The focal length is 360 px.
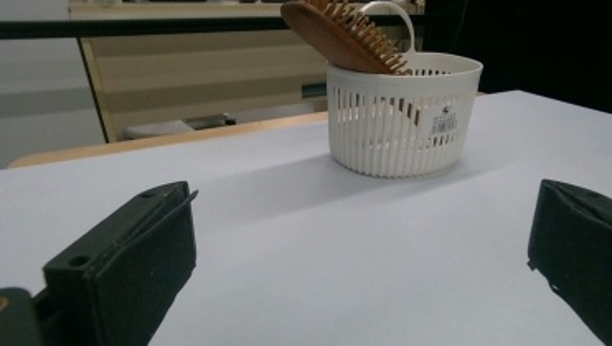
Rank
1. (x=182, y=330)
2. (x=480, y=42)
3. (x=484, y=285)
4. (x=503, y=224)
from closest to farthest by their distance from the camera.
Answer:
(x=182, y=330)
(x=484, y=285)
(x=503, y=224)
(x=480, y=42)

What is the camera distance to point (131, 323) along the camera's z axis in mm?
65

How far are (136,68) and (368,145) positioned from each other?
3.998ft

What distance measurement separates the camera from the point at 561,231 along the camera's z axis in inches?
3.11

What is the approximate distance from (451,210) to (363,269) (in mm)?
110

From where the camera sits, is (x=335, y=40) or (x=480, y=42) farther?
(x=480, y=42)

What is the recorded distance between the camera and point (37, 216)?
29.5cm

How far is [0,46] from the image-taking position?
1.099 metres

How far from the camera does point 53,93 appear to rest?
120.3 cm

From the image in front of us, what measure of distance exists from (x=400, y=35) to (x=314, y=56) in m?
0.494

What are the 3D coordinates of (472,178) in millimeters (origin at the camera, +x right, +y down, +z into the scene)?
(166, 6, 348)

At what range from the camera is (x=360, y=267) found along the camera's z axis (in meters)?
0.236

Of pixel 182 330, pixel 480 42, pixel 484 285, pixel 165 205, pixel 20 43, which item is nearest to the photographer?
pixel 165 205

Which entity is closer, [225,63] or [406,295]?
[406,295]

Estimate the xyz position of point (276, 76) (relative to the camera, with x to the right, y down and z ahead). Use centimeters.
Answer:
(-12.5, -41.4, 154.2)

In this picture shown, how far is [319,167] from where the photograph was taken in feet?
1.228

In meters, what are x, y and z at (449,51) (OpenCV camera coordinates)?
(0.591, -0.499, 1.441)

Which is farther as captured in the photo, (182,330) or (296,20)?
(296,20)

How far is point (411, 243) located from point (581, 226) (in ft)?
0.625

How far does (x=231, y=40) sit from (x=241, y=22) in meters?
0.302

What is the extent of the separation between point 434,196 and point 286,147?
182mm

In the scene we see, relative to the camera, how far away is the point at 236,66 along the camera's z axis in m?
1.447

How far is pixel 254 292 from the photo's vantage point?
0.716 feet
